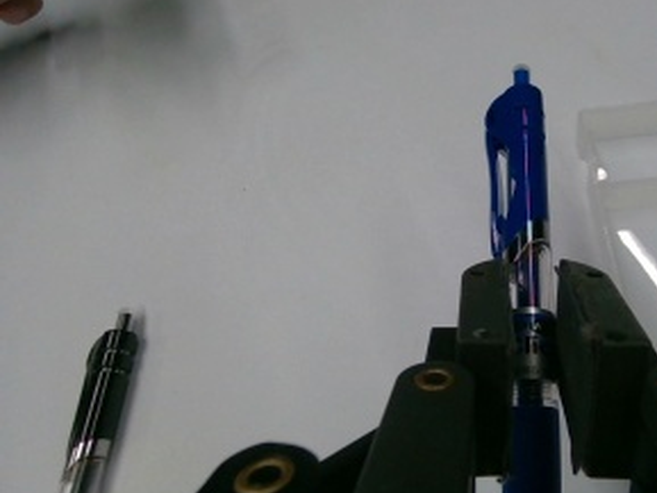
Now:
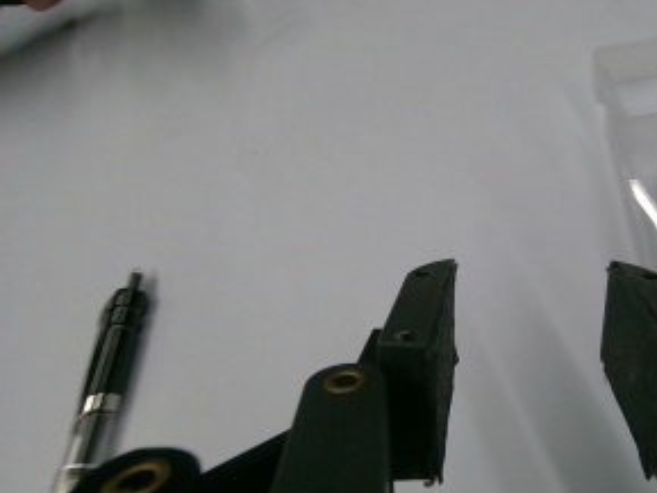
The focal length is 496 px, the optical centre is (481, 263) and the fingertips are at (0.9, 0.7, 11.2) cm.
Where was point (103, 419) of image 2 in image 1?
[93, 465]
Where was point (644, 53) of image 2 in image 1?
[625, 116]
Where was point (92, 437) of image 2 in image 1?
[82, 484]
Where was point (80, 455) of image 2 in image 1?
out of view
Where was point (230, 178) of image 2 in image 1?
[219, 214]
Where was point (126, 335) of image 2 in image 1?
[115, 378]
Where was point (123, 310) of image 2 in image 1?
[113, 352]
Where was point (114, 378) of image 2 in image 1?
[104, 423]
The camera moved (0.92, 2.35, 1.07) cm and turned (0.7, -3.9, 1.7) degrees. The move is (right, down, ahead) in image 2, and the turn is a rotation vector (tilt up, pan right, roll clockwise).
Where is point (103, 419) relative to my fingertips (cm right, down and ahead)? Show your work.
Same point in image 1: (93, 465)
Lens distortion: small
With the camera's turn undone = (93, 465) rotated by (-0.7, 3.9, -1.7) degrees = (149, 473)
Shift in y = 473 - 419 = 54 px
Pixels from centre = 473 - 263 = 210 px
Depth = (focal length × move down - pixels from centre × move ahead) / shift = (496 × 2.35 - 210 × 1.07) / 54 = (1165.6 - 224.7) / 54 = 940.9 / 54 = 17.4 cm
Right of the camera ≈ -13.4 cm
Down from the camera ≈ 5.6 cm
From the fingertips = (right, down, depth) - fingertips = (-13.4, 5.6, 17.4) - (0.9, 0.7, 11.2) = (-14.3, 4.9, 6.2) cm
Between the fingers? no
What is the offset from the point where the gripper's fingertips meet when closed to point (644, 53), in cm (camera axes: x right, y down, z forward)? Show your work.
Same point in image 1: (625, 116)
Lens distortion: small
With the camera's turn undone = (625, 116) rotated by (-0.7, 3.9, -1.7) degrees = (657, 115)
Shift in y = 115 - 53 = 62 px
Pixels from centre = 115 - 263 = -148 px
Depth = (focal length × move down - pixels from centre × move ahead) / shift = (496 × 2.35 - (-148) × 1.07) / 62 = (1165.6 - (-158.36)) / 62 = 1323.96 / 62 = 21.4 cm
Right of the camera = (x - centre x) × depth / focal length = (644 - 481) × 21.4 / 496 = 7.0 cm
Down from the camera = (y - centre y) × depth / focal length = (53 - 263) × 21.4 / 496 = -9.1 cm
From the fingertips = (right, down, depth) - fingertips = (7.0, -9.1, 21.4) - (0.9, 0.7, 11.2) = (6.1, -9.8, 10.2) cm
Between the fingers? no
